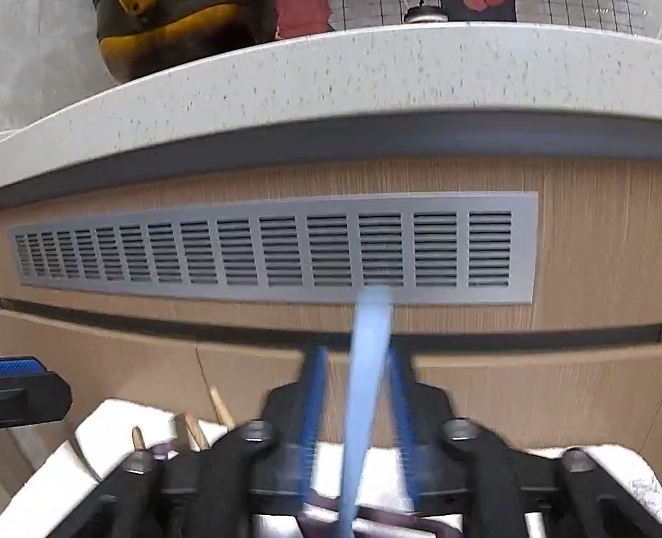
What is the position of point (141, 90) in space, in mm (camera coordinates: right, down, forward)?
(-146, -132, 251)

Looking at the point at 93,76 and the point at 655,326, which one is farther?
the point at 93,76

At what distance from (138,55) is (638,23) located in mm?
969

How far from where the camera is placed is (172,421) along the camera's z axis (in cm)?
38.4

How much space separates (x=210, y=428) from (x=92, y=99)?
33.3cm

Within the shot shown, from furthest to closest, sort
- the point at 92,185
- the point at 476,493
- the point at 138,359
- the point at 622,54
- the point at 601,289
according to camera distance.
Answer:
the point at 138,359, the point at 92,185, the point at 601,289, the point at 622,54, the point at 476,493

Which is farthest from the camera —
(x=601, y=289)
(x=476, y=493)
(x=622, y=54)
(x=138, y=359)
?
(x=138, y=359)

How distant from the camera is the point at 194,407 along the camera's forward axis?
0.385 m

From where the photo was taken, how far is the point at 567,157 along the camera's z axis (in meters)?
0.217

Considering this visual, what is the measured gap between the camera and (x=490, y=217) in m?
0.245

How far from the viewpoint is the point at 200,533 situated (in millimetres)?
53

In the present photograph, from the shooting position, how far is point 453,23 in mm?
188

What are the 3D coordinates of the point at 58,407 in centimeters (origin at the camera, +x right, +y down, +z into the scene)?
(-10.5, 5.4, 11.7)

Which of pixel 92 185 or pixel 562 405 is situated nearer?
pixel 562 405

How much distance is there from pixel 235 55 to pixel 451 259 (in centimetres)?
20.2

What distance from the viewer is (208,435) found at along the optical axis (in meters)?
0.366

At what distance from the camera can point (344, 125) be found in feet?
0.819

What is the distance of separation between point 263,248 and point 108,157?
0.175m

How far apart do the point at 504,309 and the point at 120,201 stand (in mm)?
335

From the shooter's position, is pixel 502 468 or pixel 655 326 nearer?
pixel 502 468

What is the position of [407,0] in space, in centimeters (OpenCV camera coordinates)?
(15.0, -55.3, 66.2)

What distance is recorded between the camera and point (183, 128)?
0.829ft

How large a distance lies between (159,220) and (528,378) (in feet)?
1.091
